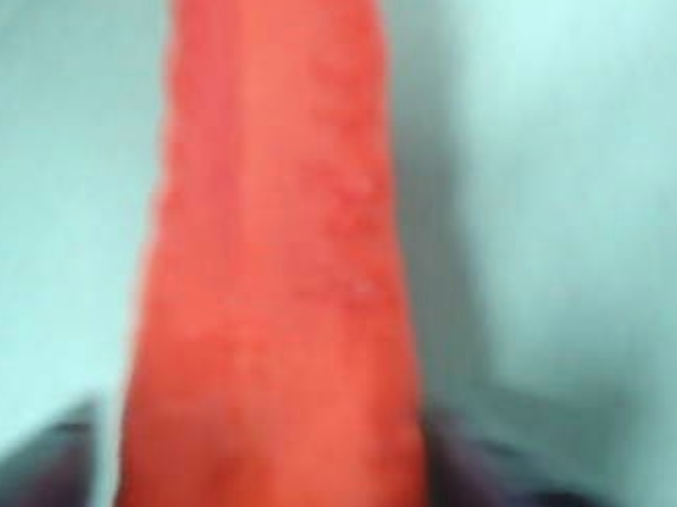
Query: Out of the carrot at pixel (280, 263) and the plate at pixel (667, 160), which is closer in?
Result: carrot
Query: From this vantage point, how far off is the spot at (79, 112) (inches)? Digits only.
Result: 6
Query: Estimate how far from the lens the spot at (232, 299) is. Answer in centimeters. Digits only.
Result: 11
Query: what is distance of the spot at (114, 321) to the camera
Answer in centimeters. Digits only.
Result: 15
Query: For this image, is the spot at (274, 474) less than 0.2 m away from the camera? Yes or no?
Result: Yes.
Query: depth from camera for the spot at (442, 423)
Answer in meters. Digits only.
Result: 0.13
